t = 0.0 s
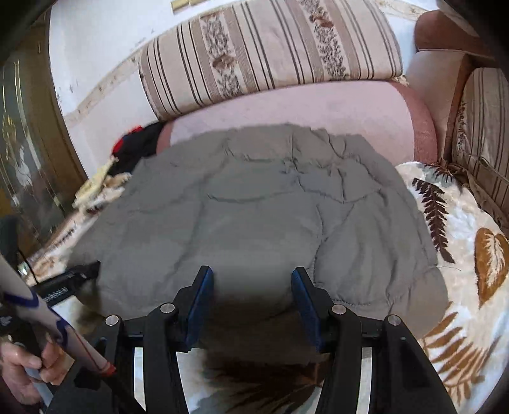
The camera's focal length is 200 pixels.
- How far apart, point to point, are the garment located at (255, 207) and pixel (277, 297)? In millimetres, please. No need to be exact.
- Approx. 80 millimeters
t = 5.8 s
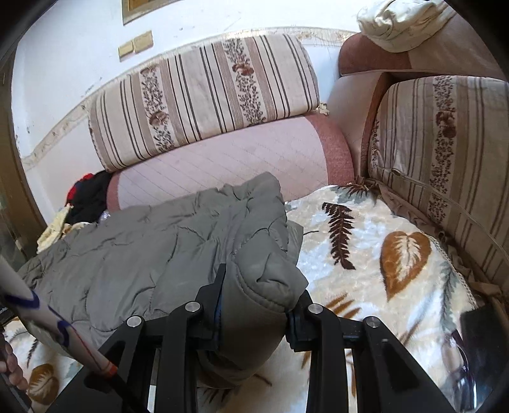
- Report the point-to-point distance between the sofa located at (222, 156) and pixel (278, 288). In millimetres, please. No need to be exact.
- Approx. 477 millimeters
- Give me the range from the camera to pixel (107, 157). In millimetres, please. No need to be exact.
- Approx. 499 millimeters
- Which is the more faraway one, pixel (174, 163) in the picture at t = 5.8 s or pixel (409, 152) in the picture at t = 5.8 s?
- Pixel (174, 163) in the picture at t = 5.8 s
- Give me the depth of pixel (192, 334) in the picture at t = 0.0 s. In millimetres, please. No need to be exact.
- Approx. 71 millimeters
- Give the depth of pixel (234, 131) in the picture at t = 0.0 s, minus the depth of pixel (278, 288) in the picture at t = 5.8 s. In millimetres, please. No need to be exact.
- 202 millimeters
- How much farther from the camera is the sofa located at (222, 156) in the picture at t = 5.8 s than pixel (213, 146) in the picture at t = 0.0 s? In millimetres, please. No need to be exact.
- 233 millimeters
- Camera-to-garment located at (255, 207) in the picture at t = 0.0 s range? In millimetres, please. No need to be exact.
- Approx. 170 millimeters
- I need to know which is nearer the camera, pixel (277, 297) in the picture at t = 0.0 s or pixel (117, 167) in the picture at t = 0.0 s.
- Pixel (277, 297) in the picture at t = 0.0 s
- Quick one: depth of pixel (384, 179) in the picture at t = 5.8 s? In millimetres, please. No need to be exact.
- Approx. 415 millimeters
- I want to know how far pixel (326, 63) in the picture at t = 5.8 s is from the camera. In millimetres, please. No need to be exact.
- Approx. 564 millimeters
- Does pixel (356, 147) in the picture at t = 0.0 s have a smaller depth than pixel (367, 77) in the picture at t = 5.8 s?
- Yes
